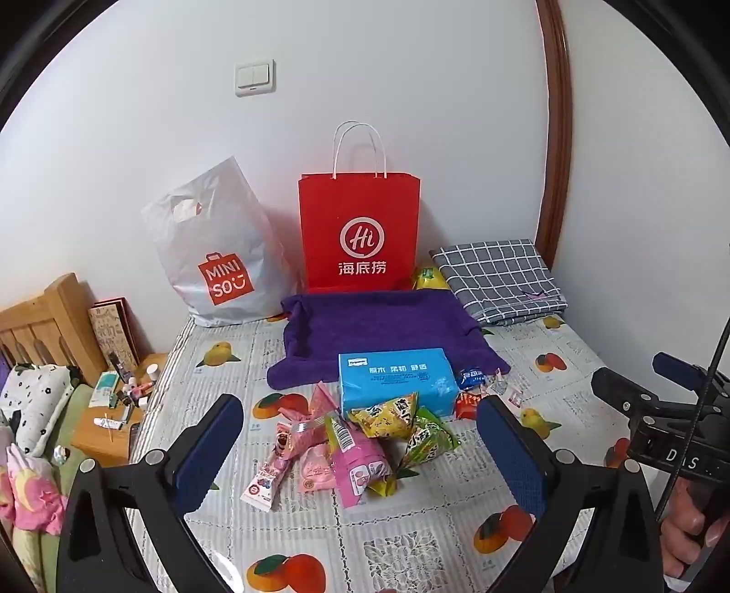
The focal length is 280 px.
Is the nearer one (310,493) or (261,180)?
(310,493)

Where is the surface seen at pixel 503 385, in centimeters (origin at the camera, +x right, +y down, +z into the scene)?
(22.7, 10.8, 39.7)

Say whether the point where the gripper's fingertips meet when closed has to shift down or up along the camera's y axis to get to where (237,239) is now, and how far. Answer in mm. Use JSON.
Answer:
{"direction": "up", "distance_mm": 167}

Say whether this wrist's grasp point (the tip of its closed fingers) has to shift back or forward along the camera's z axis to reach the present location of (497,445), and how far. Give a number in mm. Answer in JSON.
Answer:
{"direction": "back", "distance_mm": 44}

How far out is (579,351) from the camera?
471 millimetres

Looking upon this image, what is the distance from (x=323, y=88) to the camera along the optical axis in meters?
0.447

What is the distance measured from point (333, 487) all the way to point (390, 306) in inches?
15.62

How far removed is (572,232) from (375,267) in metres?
0.601

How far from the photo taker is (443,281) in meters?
0.612

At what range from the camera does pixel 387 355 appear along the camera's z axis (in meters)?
0.390

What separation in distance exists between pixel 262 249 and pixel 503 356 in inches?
18.95

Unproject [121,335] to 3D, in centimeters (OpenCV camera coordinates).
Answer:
(-69.8, 5.4, 60.0)

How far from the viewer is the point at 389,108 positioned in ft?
1.616

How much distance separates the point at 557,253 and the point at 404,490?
31.31 inches

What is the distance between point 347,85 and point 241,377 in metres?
0.621

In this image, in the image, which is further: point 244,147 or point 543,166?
point 543,166

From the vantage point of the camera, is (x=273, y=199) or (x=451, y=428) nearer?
(x=451, y=428)

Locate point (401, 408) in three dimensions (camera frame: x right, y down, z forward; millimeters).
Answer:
(49, 107, 318)

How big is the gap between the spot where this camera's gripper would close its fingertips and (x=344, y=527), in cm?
22.1

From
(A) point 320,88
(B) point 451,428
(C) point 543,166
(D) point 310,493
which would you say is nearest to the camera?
(D) point 310,493

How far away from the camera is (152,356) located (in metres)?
0.695

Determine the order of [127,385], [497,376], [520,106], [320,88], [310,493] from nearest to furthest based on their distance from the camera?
1. [310,493]
2. [497,376]
3. [320,88]
4. [520,106]
5. [127,385]

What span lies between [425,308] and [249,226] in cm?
38.5

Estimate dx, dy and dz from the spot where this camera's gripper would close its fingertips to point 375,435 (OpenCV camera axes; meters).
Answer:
(0.017, 0.093, 0.152)

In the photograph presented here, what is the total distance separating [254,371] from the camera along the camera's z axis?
0.436 meters

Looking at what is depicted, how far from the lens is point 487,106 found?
0.501 meters

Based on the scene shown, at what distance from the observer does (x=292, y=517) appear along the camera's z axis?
0.245 m
